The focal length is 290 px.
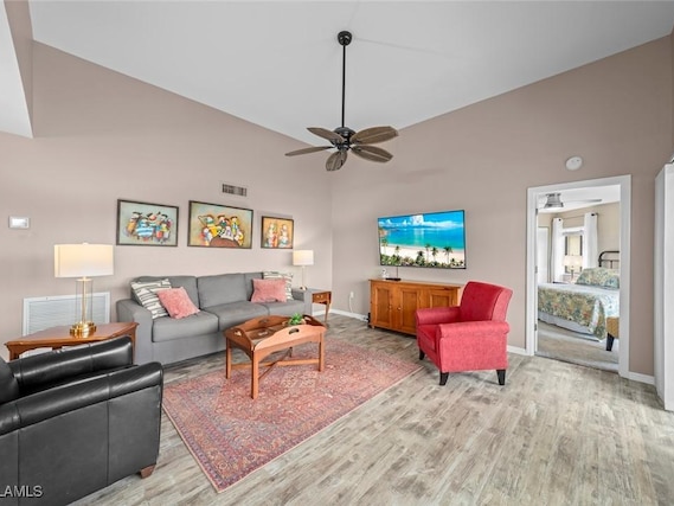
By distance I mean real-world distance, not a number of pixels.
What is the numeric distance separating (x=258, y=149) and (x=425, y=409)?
441 centimetres

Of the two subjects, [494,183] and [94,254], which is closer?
[94,254]

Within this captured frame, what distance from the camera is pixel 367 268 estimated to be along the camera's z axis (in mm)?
5385

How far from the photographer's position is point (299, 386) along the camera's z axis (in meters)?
2.70

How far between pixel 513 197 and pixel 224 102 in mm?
4139

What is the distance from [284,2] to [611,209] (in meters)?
7.71

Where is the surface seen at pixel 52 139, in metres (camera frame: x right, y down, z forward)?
(-2.99, -1.20, 3.11)

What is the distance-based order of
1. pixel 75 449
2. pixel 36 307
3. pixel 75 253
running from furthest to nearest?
pixel 36 307 > pixel 75 253 > pixel 75 449

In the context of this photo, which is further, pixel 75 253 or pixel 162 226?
pixel 162 226

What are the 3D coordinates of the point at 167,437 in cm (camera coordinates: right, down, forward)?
(-116, 126, 201)

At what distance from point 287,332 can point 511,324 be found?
9.53 ft

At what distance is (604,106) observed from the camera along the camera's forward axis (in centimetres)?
309

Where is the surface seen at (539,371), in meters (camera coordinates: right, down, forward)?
(2.17, 1.27, 3.11)

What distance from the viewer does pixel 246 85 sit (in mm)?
3743

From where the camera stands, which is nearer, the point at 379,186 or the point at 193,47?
the point at 193,47

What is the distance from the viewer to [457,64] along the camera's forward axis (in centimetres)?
324

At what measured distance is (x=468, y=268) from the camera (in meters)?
4.15

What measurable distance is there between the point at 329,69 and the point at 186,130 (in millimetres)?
2166

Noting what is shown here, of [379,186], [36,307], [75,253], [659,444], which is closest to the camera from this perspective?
[659,444]

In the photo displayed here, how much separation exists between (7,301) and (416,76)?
16.2ft

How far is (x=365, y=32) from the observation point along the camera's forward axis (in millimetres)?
2772

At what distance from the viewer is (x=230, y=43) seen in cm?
297

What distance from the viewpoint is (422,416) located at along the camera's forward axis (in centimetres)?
226
